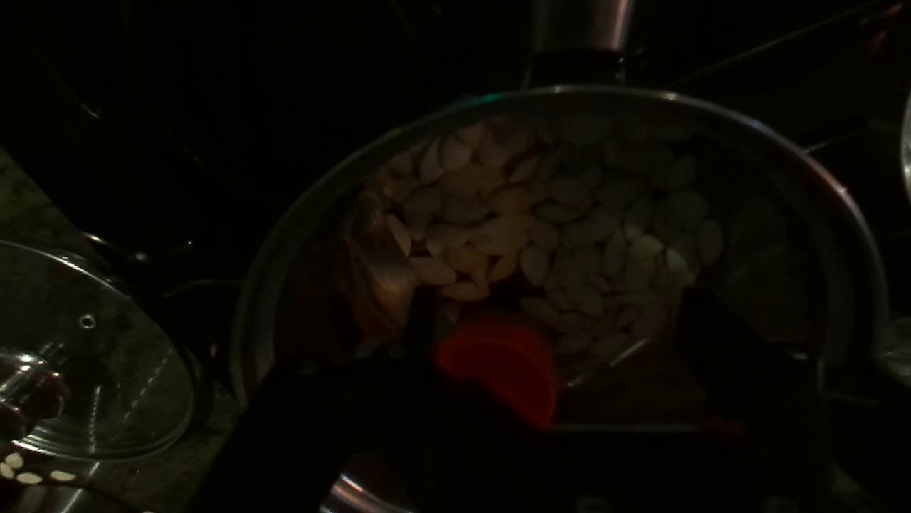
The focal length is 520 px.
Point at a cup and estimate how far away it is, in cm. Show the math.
Location: (504, 363)
Endpoints: (454, 329), (558, 390)
Size in the image = √((558 − 454)² + (390 − 329)²) = 121 px
Actual size ≈ 4.9 cm
Distance from the camera = focal length × actual size / size in the image = 520 × 4.9 / 121 = 21.1 cm
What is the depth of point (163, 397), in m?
0.373
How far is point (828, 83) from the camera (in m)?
0.195
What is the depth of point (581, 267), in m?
0.222
